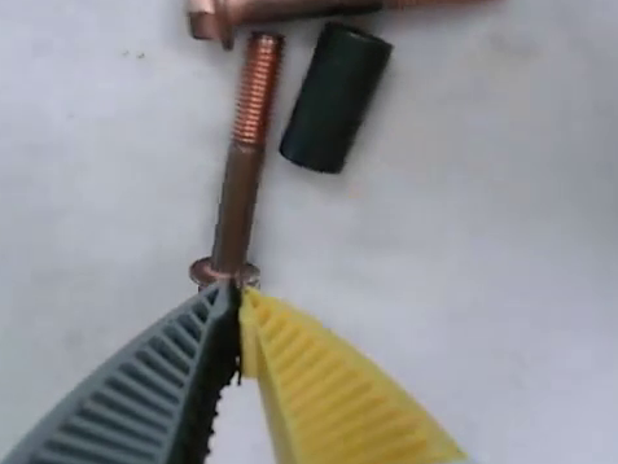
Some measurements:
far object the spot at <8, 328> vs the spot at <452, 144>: the spot at <8, 328>
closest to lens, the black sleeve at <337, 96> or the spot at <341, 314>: the black sleeve at <337, 96>
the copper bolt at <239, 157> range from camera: 172 mm
